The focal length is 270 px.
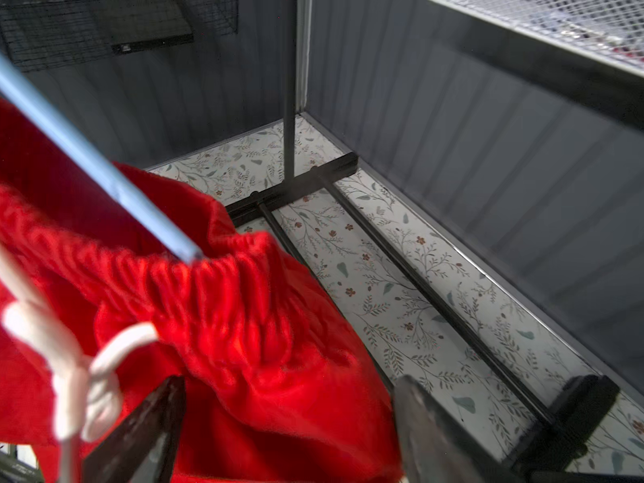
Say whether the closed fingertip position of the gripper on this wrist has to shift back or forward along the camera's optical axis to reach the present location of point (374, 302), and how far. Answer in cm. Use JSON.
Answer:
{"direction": "forward", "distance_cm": 39.4}

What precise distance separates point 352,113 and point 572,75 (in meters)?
0.42

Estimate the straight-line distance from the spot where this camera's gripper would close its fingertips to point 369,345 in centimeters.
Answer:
37.5

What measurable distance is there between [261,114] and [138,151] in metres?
0.36

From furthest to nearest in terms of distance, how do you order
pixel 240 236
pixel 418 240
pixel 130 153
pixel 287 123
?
pixel 130 153 > pixel 418 240 > pixel 287 123 > pixel 240 236

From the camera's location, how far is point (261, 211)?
54.8 centimetres

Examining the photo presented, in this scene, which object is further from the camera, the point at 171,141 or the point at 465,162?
the point at 171,141

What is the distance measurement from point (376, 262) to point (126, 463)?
504 mm

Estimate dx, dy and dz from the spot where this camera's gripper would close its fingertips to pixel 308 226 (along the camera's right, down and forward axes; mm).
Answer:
(-22, -79, 475)

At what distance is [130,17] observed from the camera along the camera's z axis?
414mm

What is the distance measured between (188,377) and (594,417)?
1.706 feet

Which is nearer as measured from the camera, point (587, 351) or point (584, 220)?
point (584, 220)

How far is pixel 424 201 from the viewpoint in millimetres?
648

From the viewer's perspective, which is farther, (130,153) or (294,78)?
(130,153)

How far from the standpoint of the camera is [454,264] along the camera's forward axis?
1.811ft

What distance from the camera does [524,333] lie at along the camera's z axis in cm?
48.7

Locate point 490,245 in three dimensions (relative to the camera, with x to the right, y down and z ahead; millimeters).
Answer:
(321, 6, 566)

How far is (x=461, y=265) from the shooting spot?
1.816 ft

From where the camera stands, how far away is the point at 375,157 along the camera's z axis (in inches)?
27.98

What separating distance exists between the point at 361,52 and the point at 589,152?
1.443 feet

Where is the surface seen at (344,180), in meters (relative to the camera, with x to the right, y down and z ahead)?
(0.049, -0.137, 0.660)

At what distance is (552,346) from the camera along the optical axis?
1.575ft

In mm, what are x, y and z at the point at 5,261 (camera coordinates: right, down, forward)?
(-90, 5, 67)

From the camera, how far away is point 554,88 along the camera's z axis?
0.40m

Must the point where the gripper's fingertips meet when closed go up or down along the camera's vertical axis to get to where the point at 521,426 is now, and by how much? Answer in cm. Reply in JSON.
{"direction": "down", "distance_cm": 18.7}

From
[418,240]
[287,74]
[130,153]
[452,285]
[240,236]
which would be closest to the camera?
[240,236]

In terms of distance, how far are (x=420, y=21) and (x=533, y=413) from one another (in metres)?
0.59
